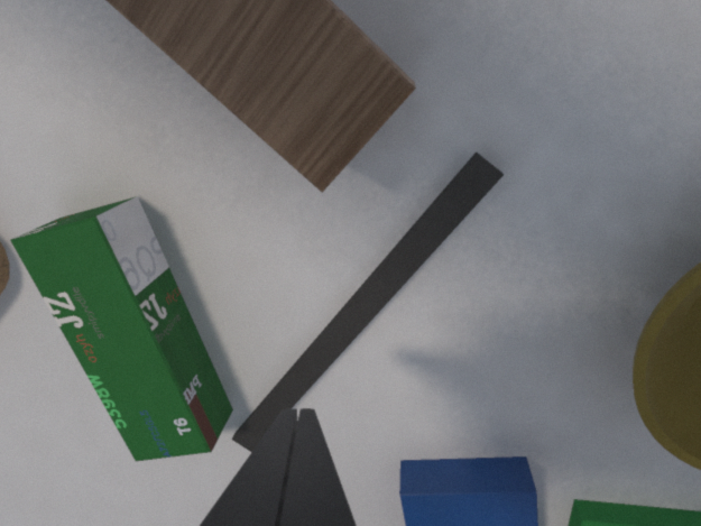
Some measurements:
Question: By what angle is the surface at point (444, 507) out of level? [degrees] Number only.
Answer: 0

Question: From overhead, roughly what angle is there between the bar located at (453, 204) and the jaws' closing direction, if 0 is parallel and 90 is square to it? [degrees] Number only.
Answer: 54

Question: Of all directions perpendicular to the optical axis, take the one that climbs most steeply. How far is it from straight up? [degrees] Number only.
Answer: 66

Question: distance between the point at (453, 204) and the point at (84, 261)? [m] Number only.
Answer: 0.125

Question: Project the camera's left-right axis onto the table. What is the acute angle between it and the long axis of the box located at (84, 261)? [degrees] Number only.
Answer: 74

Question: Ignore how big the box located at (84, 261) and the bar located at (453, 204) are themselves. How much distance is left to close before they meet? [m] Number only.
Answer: 0.007

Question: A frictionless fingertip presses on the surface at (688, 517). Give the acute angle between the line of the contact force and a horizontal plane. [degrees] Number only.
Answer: 0

